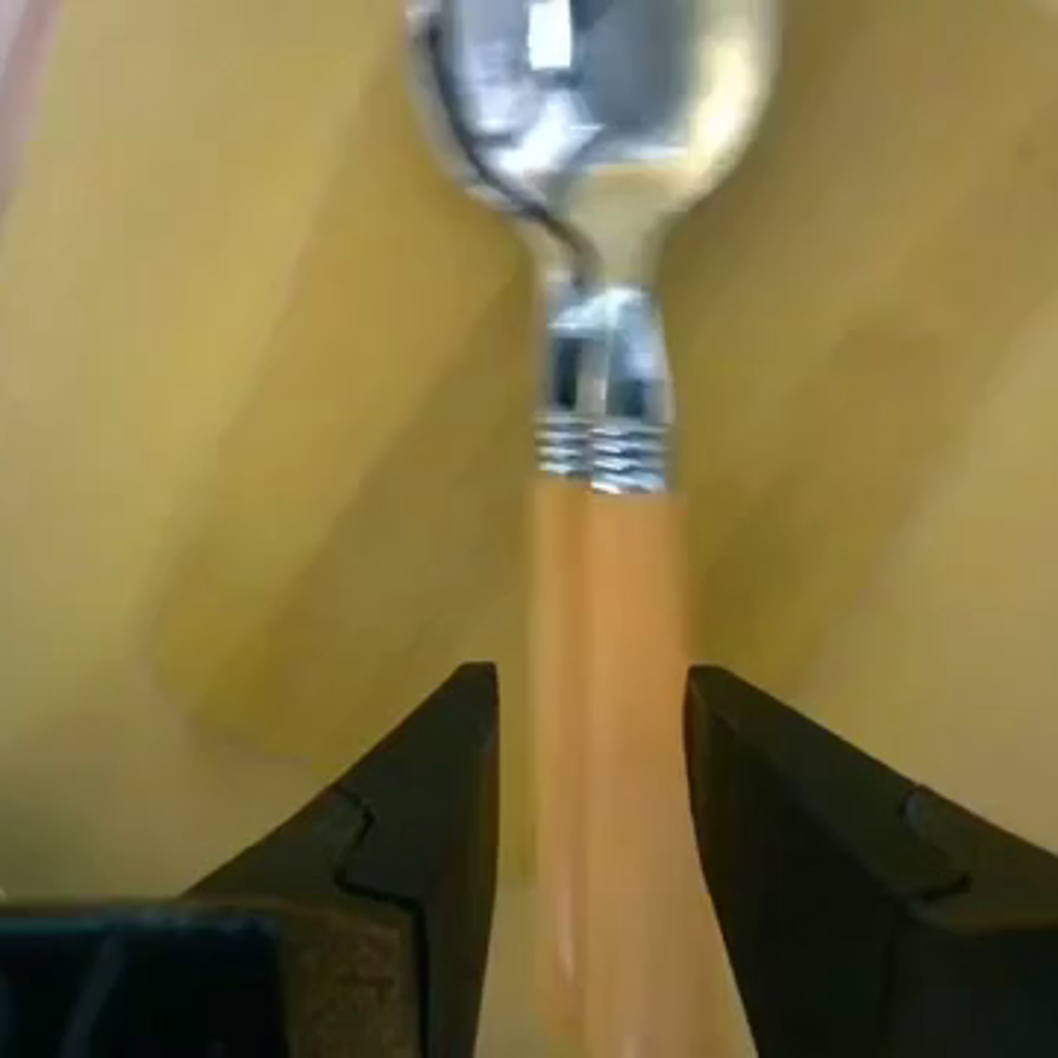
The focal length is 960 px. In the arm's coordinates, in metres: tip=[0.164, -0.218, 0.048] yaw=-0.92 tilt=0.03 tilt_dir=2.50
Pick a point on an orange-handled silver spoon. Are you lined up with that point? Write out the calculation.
Orange-handled silver spoon: at (606, 442)
Spot straight below the gripper: (589, 637)
Offset right in the image ≈ 0.002 m
Offset up in the image ≈ 0.025 m
Image right, in the arm's axes = (cos(yaw), sin(yaw)) = (cos(-0.92), sin(-0.92)) = (0.606, -0.796)
Image up, in the arm's axes = (-sin(yaw), cos(yaw)) = (0.796, 0.606)
Move = offset right · image right + offset up · image up = 0.002 · (0.606, -0.796) + 0.025 · (0.796, 0.606) = (0.021, 0.014) m
Goal = tip + move = (0.164, -0.218) + (0.021, 0.014) = (0.185, -0.204) m
Length of the move = √(0.021² + 0.014²) = 0.025 m
Lined up (within 0.02 m)? 0.025 ≥ 0.02, so no
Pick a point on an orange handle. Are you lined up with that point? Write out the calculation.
Orange handle: at (609, 733)
Spot straight below the gripper: (589, 637)
Offset right in the image ≈ 0.003 m
Offset up in the image ≈ -0.011 m
Image right, in the arm's axes = (cos(yaw), sin(yaw)) = (cos(-0.92), sin(-0.92)) = (0.606, -0.796)
Image up, in the arm's axes = (-sin(yaw), cos(yaw)) = (0.796, 0.606)
Move = offset right · image right + offset up · image up = 0.003 · (0.606, -0.796) + (-0.011) · (0.796, 0.606) = (-0.007, -0.009) m
Goal = tip + move = (0.164, -0.218) + (-0.007, -0.009) = (0.157, -0.227) m
Length of the move = √((-0.007)² + (-0.009)²) = 0.011 m
Lined up (within 0.02 m)? 0.011 < 0.02, so yes
